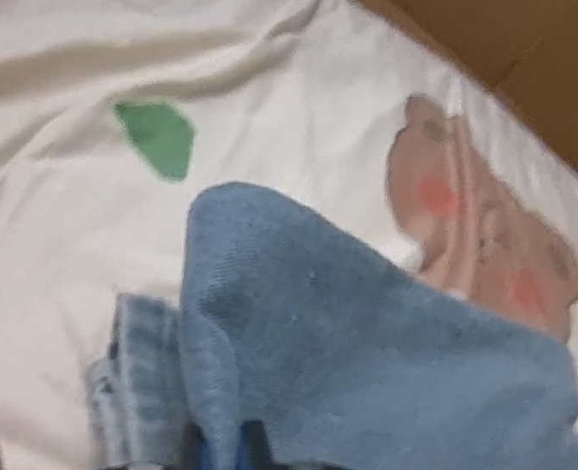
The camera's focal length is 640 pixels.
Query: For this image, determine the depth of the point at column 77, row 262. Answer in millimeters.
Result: Somewhere near 252 millimeters.
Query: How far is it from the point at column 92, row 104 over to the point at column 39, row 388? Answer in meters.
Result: They're about 0.15 meters apart.
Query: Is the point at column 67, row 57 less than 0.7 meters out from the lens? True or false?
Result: True
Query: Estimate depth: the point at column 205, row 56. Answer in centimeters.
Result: 37 centimeters from the camera.
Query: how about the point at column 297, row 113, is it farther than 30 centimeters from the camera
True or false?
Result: True
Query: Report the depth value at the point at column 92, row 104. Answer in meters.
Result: About 0.30 meters from the camera.
